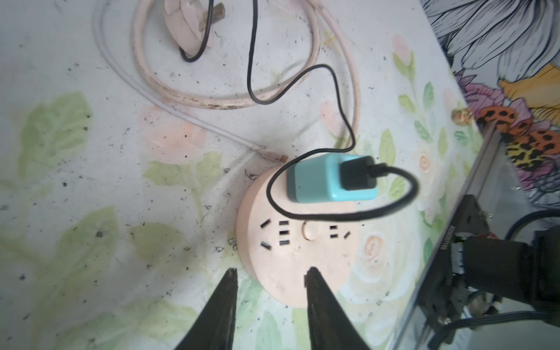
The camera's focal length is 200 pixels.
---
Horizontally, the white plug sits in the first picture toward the left.
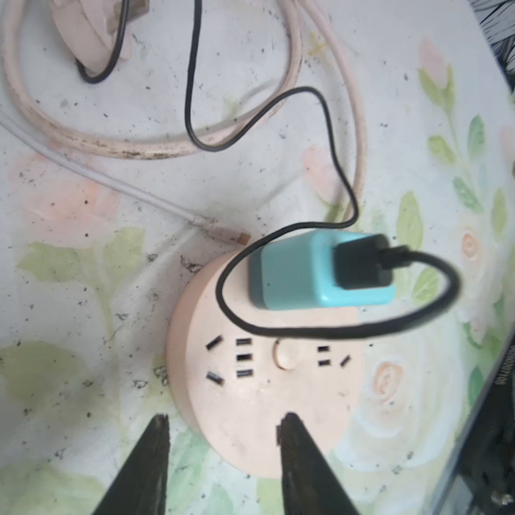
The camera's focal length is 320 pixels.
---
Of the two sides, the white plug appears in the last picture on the left.
